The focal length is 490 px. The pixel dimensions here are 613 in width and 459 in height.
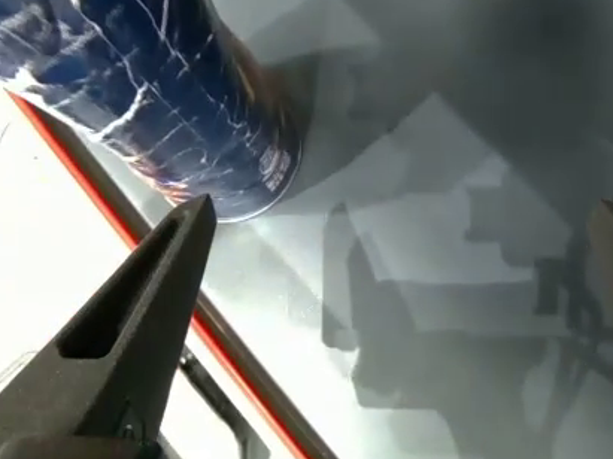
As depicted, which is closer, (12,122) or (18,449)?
(18,449)

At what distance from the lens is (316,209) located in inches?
9.07

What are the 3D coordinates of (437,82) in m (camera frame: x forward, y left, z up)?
(0.235, -0.066, 0.073)

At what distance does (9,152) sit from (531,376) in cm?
27.7

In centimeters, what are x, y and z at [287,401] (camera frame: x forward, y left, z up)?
(21.5, 0.8, -7.5)

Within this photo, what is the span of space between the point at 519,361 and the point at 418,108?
0.128 metres

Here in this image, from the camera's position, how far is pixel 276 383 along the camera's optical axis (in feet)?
0.714

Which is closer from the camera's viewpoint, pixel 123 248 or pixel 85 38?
pixel 85 38

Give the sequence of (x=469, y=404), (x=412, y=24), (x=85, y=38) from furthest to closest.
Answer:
(x=412, y=24) > (x=469, y=404) > (x=85, y=38)

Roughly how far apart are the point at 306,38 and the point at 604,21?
15.3 cm

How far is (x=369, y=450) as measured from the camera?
8.12 inches

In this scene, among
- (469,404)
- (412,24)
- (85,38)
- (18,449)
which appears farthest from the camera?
(412,24)

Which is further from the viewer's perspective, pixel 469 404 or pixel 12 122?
pixel 12 122

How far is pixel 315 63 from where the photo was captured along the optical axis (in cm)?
24.6

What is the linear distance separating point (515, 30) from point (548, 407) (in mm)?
183

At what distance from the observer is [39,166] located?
26.4 centimetres

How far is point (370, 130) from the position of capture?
0.235 metres

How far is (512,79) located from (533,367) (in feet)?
0.455

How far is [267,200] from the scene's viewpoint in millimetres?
222

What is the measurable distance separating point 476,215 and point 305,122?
0.308 ft

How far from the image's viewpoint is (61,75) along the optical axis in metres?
0.094

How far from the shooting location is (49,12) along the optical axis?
0.082m

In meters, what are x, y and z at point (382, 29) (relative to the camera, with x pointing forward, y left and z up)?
(0.245, -0.039, 0.103)
